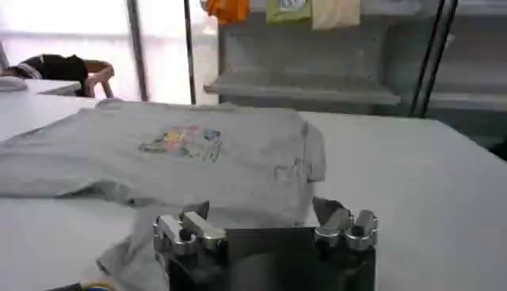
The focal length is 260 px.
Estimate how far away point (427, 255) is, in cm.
26.1
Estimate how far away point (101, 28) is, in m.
1.89
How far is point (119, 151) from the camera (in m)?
0.46
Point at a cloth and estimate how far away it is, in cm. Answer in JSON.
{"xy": [335, 13], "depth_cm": 105.9}
